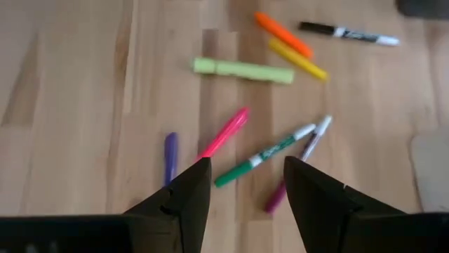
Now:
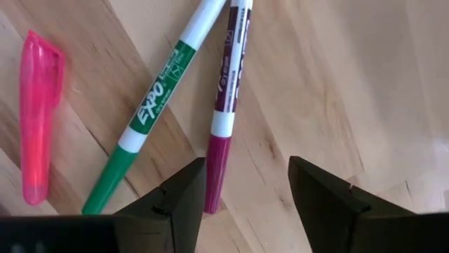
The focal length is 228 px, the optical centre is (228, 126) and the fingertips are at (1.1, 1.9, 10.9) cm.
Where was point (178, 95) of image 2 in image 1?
[283, 152]
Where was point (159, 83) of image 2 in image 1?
[277, 145]
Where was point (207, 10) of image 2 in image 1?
[306, 129]
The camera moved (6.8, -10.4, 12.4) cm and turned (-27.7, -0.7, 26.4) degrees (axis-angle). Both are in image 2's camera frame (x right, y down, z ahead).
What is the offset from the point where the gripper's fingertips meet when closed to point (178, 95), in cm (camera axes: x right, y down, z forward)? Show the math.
Same point in image 1: (283, 152)
Lens distortion: small
Without the rotation = (283, 152) rotated by (27.7, 0.7, -26.4) degrees = (271, 10)
Shift in x = 271 - 178 = 93 px
Pixels from centre = 271 - 228 = 43 px
Depth = (focal length * move right - pixels from centre * move ahead) / shift = (228 * 6.8 - 43 * 12.4) / 93 = (1550.4 - 533.2) / 93 = 1017.2 / 93 = 10.9 cm
Right of the camera = (x - centre x) * depth / focal length = (178 - 228) * 10.9 / 228 = -2.4 cm
Down from the camera = (y - centre y) * depth / focal length = (95 - 126) * 10.9 / 228 = -1.5 cm
From the fingertips = (right, down, depth) - fingertips = (-2.4, -1.5, 10.9) - (1.1, 1.9, 10.9) = (-3.5, -3.4, 0.0) cm
Would closing now pinch that exact spot? no
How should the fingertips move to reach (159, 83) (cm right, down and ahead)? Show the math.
Same point in image 1: (277, 145)
Lens distortion: small
Without the rotation = (277, 145) rotated by (27.7, 0.7, -26.4) degrees = (262, 5)
Shift in x = 262 - 159 = 103 px
Pixels from centre = 262 - 228 = 34 px
Depth = (focal length * move right - pixels from centre * move ahead) / shift = (228 * 6.8 - 34 * 12.4) / 103 = (1550.4 - 421.6) / 103 = 1128.8 / 103 = 11.0 cm
Right of the camera = (x - centre x) * depth / focal length = (159 - 228) * 11.0 / 228 = -3.3 cm
Down from the camera = (y - centre y) * depth / focal length = (83 - 126) * 11.0 / 228 = -2.1 cm
From the fingertips = (right, down, depth) - fingertips = (-3.3, -2.1, 11.0) - (1.1, 1.9, 10.9) = (-4.4, -4.0, 0.1) cm
Would closing now pinch that exact spot? no
